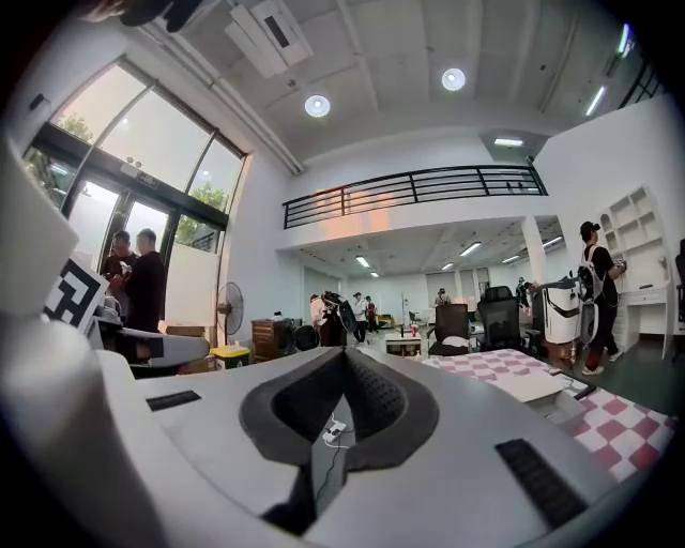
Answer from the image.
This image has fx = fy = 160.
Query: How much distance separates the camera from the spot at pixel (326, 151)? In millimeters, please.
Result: 3803
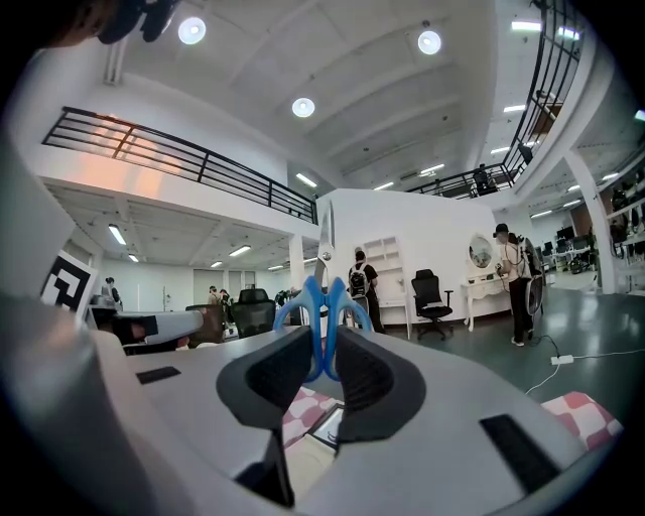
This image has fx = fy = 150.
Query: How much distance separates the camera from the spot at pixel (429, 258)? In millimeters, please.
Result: 2553
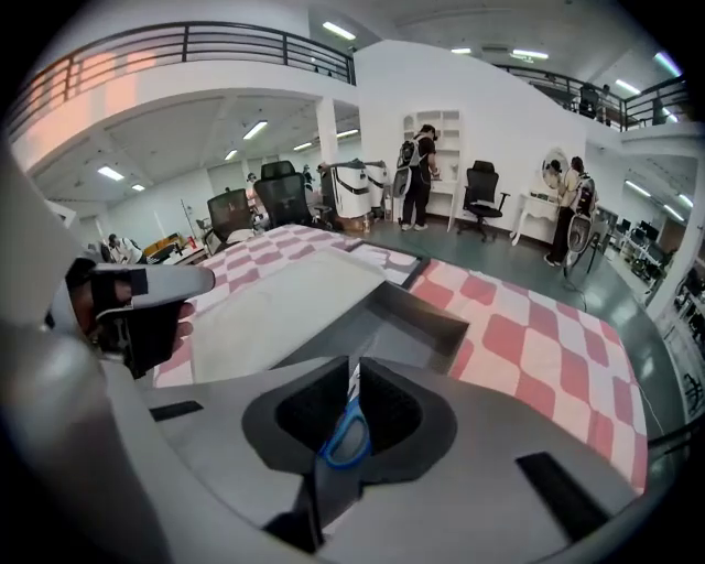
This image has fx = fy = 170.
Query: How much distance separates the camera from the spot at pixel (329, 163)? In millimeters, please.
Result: 2619
